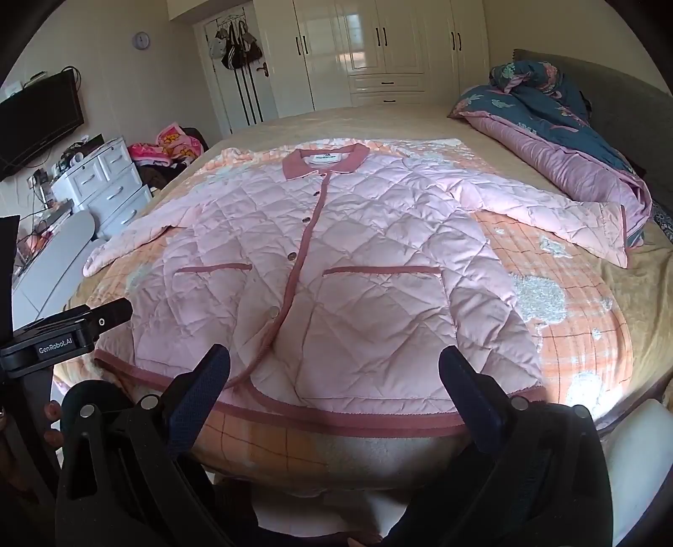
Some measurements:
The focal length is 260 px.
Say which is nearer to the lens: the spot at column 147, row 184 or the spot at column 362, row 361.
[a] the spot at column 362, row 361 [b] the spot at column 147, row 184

[a]

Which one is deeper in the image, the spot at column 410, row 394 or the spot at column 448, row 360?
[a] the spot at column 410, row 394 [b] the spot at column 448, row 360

[a]

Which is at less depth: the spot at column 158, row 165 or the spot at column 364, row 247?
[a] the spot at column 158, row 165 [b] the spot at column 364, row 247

[b]

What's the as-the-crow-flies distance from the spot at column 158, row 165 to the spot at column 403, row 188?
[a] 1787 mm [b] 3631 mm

[a]

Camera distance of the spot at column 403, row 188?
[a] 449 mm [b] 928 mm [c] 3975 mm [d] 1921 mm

[a]

